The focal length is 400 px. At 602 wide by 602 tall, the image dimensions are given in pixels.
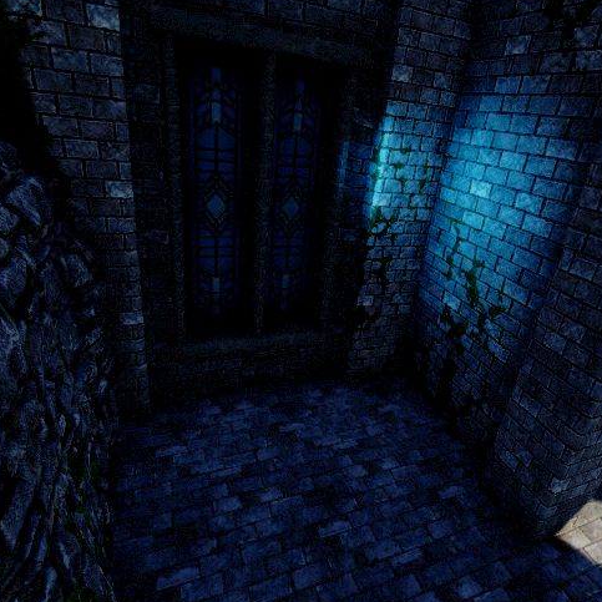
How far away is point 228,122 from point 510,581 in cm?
571

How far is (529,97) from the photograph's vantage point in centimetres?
398

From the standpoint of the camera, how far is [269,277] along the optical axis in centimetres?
587

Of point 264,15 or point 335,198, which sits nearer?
point 264,15

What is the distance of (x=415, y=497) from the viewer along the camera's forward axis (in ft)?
14.9

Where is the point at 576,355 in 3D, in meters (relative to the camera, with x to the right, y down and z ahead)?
(2.49, 0.49, 3.41)

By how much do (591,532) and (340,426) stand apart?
3.06 meters

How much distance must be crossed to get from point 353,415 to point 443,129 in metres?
4.09

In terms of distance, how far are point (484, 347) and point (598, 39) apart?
335 centimetres

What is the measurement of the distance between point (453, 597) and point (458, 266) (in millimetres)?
3635

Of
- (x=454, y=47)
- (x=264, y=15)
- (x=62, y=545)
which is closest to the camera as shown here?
(x=62, y=545)

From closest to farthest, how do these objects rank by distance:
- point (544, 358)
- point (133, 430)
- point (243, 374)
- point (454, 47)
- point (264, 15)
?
point (544, 358), point (264, 15), point (454, 47), point (133, 430), point (243, 374)

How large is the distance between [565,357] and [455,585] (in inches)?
93.2

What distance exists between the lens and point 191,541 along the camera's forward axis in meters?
4.00

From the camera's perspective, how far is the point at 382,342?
20.5ft

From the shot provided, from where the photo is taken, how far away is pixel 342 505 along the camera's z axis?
174 inches

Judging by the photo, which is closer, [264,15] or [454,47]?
[264,15]

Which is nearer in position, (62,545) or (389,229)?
(62,545)

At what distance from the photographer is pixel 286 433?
17.5ft

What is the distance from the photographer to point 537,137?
12.9ft

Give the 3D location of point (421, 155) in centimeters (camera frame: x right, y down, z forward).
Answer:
(160, -191, 504)

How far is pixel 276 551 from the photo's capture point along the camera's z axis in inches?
155

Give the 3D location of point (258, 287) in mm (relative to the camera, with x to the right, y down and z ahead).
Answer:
(-531, -187, 5357)
